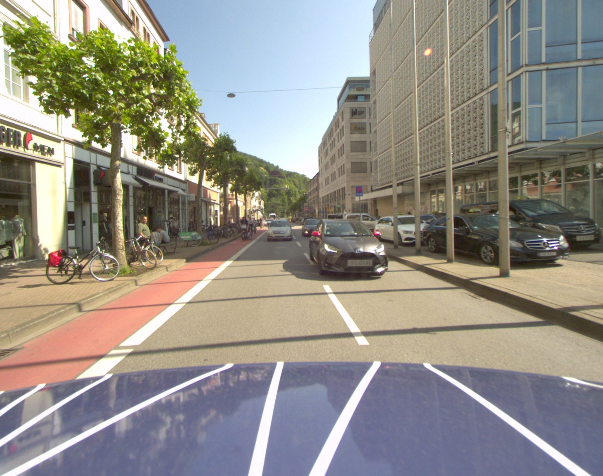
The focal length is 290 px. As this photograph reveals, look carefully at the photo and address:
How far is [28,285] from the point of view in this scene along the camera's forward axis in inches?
283

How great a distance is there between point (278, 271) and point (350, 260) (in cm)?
236

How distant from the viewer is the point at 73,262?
6.78m

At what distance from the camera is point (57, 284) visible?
24.1ft

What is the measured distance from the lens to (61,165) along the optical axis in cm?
1108

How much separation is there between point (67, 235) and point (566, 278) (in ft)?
55.5

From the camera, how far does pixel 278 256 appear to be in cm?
1232

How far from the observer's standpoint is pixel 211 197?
34.1 metres

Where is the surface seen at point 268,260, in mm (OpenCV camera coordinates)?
(-1360, 865, 11243)

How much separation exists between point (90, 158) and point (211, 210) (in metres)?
26.0

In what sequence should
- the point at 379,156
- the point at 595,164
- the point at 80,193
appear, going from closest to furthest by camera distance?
the point at 80,193
the point at 595,164
the point at 379,156

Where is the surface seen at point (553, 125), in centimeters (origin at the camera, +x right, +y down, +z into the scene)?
(1344, -608, 1610)

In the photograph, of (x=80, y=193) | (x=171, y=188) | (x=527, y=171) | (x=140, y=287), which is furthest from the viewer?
(x=171, y=188)

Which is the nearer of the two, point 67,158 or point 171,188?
point 67,158

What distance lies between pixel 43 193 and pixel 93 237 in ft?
11.6

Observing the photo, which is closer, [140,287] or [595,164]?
[140,287]

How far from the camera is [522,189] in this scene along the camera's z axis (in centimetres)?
1800

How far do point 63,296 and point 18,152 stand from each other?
729 cm

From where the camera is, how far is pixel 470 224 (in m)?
11.3

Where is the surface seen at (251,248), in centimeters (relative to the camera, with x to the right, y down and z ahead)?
(-284, 58, 1559)

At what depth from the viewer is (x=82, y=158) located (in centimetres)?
1250

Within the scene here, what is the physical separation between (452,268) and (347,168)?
175 ft

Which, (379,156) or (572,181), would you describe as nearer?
(572,181)
